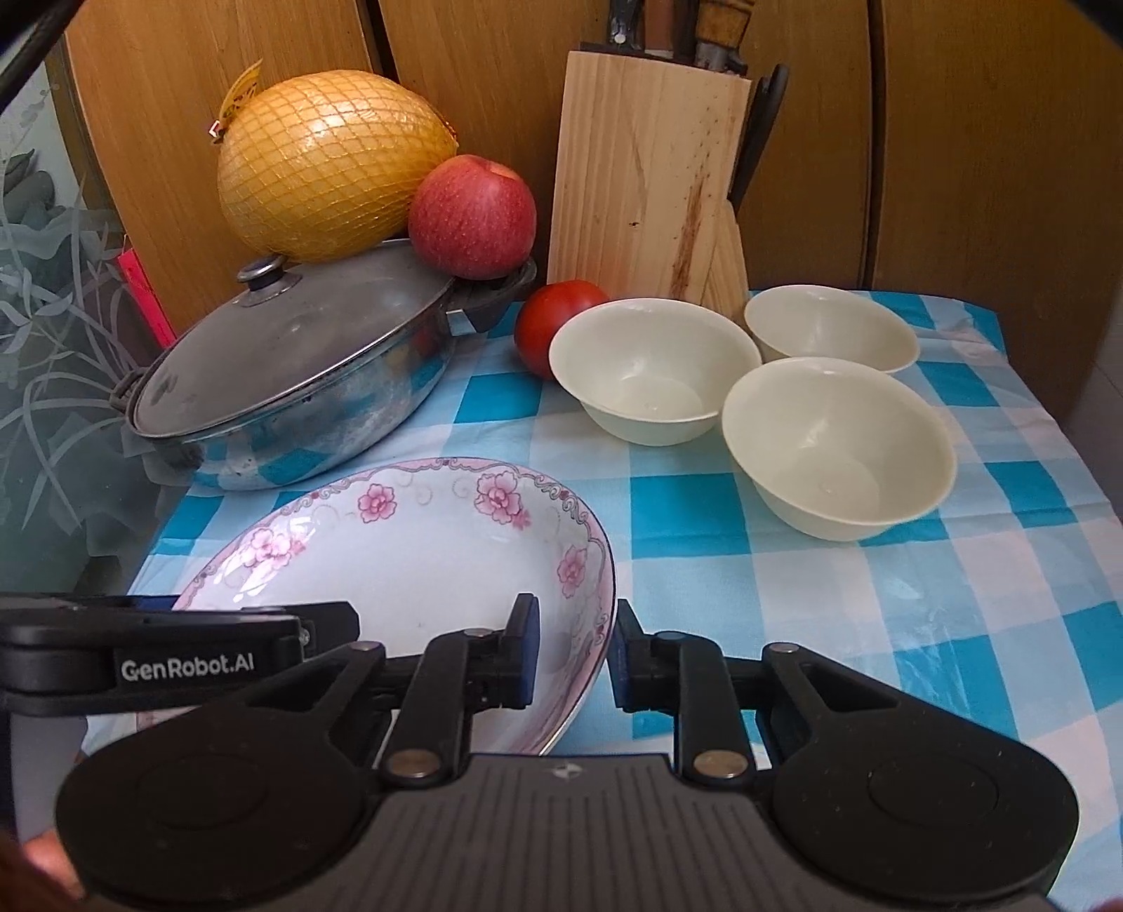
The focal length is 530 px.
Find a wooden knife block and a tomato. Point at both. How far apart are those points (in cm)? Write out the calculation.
Wooden knife block: at (646, 176), depth ≈ 28.3 cm
Tomato: at (550, 323), depth ≈ 31.6 cm
Offset across the image ≈ 10.9 cm
Depth offset = 31.6 − 28.3 = 3.3 cm
Straight-line distance = √(offset across the image² + depth offset²) = √(10.9² + 3.3²) = 11.4 cm
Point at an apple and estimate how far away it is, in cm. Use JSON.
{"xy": [473, 215], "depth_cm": 26.8}
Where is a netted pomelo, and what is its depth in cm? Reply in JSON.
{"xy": [329, 165], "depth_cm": 24.6}
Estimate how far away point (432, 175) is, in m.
0.270
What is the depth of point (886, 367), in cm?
28.3
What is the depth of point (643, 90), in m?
0.241
